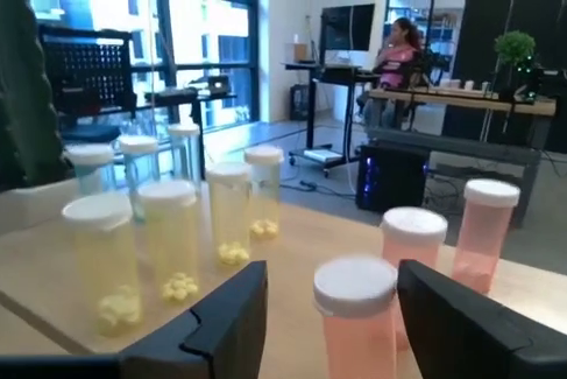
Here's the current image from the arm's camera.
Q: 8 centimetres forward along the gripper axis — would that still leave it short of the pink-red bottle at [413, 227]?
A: no
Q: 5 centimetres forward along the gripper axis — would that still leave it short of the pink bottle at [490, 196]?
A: yes
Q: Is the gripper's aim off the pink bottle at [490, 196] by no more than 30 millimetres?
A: no
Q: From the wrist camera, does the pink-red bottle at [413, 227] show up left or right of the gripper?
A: right
